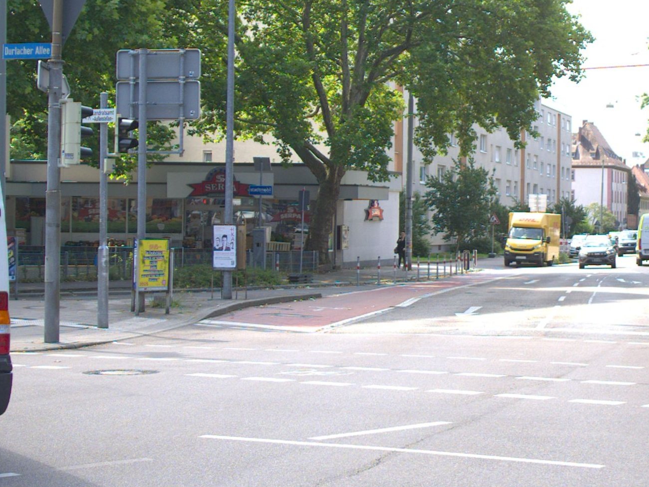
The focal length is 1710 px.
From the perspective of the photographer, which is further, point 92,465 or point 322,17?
point 322,17

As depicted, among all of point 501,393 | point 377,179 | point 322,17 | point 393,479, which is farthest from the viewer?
point 377,179

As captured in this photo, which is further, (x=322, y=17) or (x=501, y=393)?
(x=322, y=17)

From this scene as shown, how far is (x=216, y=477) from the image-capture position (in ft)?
33.4

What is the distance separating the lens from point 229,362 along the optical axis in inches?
754

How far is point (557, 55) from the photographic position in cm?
5977

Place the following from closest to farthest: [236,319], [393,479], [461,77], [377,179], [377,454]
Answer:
[393,479], [377,454], [236,319], [461,77], [377,179]

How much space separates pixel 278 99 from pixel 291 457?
50.2 m

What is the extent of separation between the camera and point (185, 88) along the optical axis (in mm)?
28888

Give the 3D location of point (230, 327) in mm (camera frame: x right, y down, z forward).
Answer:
(-1423, 1267, 25930)

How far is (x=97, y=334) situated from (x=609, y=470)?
46.8 ft

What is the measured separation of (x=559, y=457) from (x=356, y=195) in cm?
6217

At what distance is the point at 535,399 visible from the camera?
14.9 meters

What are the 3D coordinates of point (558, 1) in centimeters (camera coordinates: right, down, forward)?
(807, -830, 5879)

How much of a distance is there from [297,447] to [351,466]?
106cm

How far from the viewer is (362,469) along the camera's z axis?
1052 centimetres

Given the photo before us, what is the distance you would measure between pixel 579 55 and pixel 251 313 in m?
33.3

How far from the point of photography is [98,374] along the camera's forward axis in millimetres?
17260

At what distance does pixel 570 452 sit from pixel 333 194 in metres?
55.1

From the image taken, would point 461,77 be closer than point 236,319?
No

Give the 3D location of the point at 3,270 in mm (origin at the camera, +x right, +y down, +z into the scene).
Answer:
(-1844, 152, 9837)

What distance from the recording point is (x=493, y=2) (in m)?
58.0

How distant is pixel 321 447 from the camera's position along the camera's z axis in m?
11.6
